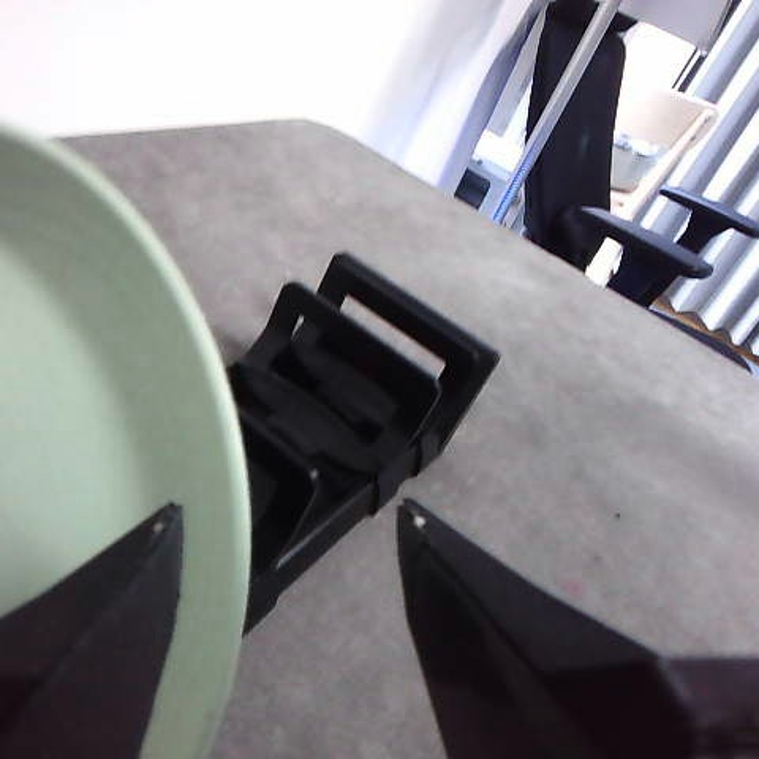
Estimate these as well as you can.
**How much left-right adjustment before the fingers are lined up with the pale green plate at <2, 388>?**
8.2 cm to the left

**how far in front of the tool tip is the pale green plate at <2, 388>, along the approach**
7.6 cm

